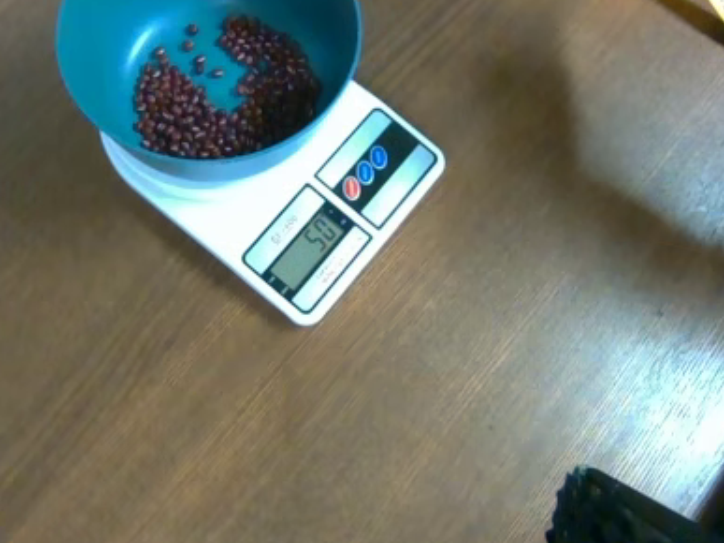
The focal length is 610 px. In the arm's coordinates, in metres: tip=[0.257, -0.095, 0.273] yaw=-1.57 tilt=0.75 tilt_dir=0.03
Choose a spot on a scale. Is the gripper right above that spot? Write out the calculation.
Scale: at (296, 223)
Spot straight below the gripper: (294, 472)
Error right in the picture ≈ 0.002 m
Error up in the picture ≈ 0.152 m
Picture right, in the arm's axes = (cos(yaw), sin(yaw)) = (cos(-1.57), sin(-1.57)) = (0.001, -1.000)
Picture up, in the arm's axes = (-sin(yaw), cos(yaw)) = (1.000, 0.001)
Move = error right * picture right + error up * picture up = 0.002 * (0.001, -1.000) + 0.152 * (1.000, 0.001) = (0.152, -0.002) m
New position = tip + move = (0.257, -0.095) + (0.152, -0.002) = (0.409, -0.097) m
Distance to move = sqrt(0.152^2 + (-0.002)^2) = 0.152 m
Lined up (within 0.02 m)? 0.152 >= 0.02, so no
